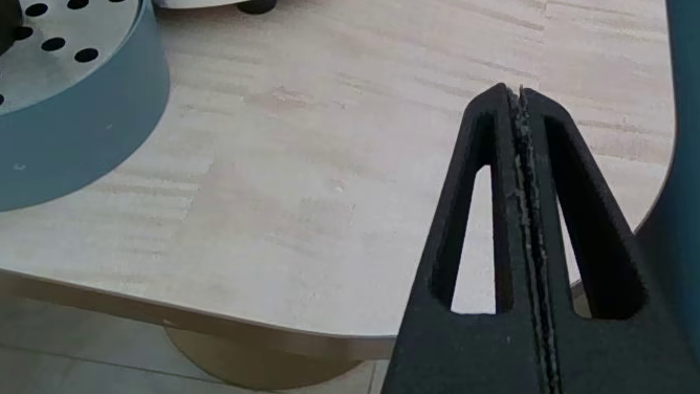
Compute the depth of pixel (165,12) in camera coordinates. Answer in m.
Approximately 0.343 m
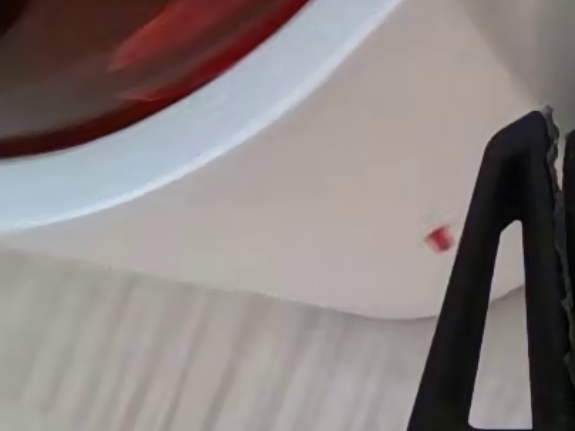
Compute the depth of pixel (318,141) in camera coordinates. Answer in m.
Approximately 0.178 m
